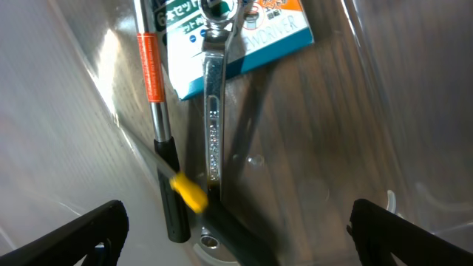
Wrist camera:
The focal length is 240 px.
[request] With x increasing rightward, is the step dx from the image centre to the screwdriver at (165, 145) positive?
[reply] No.
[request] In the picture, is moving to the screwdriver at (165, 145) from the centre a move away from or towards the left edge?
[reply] Towards.
